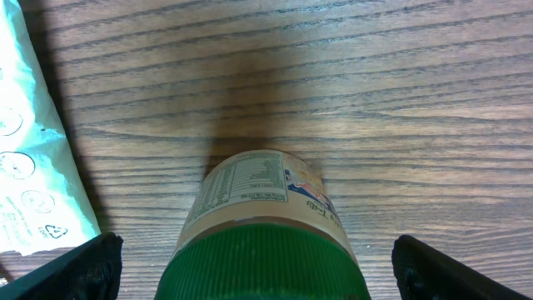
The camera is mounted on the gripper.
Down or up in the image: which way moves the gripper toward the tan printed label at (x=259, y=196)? Up.
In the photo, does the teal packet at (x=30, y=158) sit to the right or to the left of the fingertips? Left.
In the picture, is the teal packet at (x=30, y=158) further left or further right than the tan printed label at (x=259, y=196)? Left.
